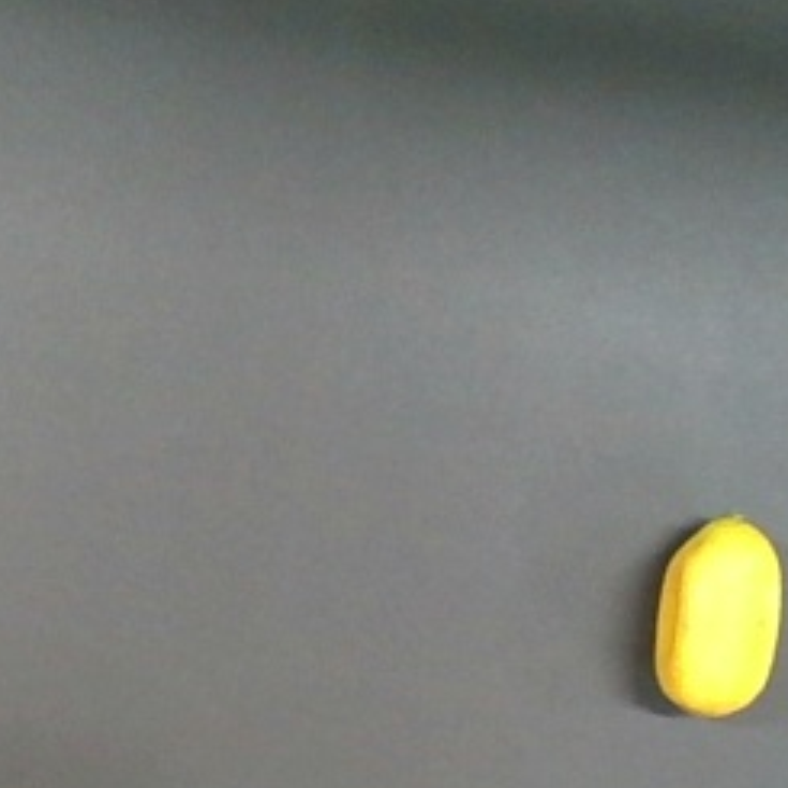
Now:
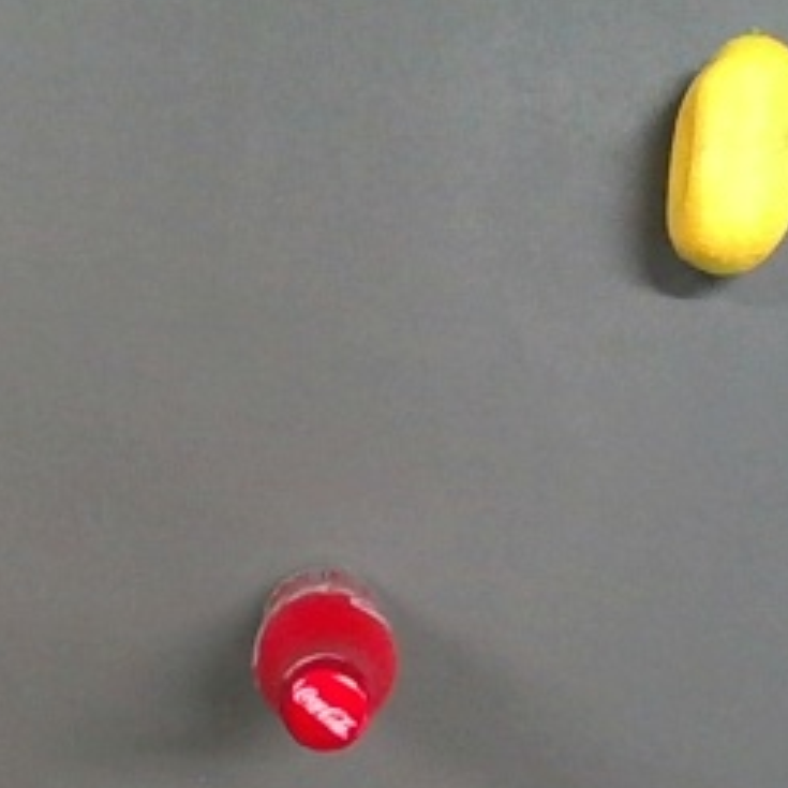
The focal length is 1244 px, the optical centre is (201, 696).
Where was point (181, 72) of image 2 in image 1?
[223, 505]
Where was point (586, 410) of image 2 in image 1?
out of view
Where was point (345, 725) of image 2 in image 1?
out of view
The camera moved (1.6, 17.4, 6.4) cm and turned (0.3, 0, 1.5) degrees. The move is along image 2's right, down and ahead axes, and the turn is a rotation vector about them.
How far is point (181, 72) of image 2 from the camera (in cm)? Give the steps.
Same point in image 1: (223, 505)
Lens distortion: small
With the camera's turn undone = (223, 505) rotated by (-0.3, 0, -1.5) degrees = (218, 511)
Parallax in y = 511 − 72 = 439 px
Pixels from centre = 511 − 696 = -185 px
Depth = (focal length × move down − pixels from centre × move ahead) ÷ parallax = (1244 × 17.4 − (-185) × 6.4) ÷ 439 = (21645.6 − (-1184)) ÷ 439 = 22829.6 ÷ 439 = 52.0 cm
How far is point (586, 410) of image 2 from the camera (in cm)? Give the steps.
Same point in image 1: out of view, so can't triangulate
Estimated depth ≈ 52.8 cm
